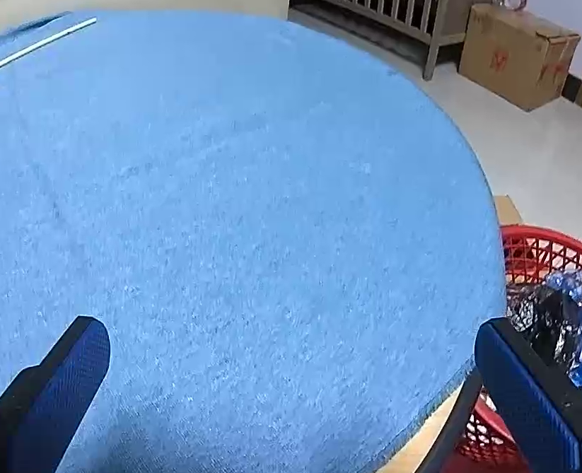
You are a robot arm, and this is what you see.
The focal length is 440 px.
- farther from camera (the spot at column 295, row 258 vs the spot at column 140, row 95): The spot at column 140, row 95.
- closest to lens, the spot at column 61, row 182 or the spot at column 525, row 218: The spot at column 61, row 182.
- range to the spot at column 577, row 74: 1.788 m.
